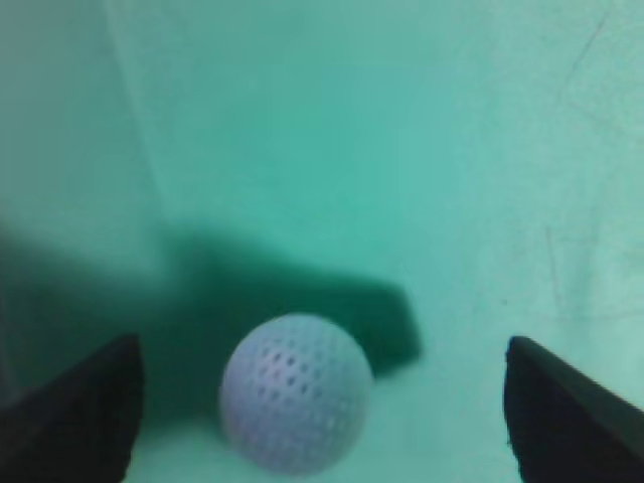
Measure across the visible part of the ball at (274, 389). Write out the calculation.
True size ≈ 3.7 cm
Endpoints: (223, 378), (367, 410)
Apparent size = √((367 - 223)² + (410 - 378)²) = 148 px
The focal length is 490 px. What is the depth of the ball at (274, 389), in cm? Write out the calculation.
Depth = focal length · true size / apparent size = 490 · 3.7 / 148 = 12.2 cm
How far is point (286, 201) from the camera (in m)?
0.15
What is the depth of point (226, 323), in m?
0.15
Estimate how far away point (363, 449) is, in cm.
15.2
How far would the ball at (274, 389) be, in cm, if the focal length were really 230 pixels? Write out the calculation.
Depth = focal length · true size / apparent size = 230 · 3.7 / 148 = 5.8 cm
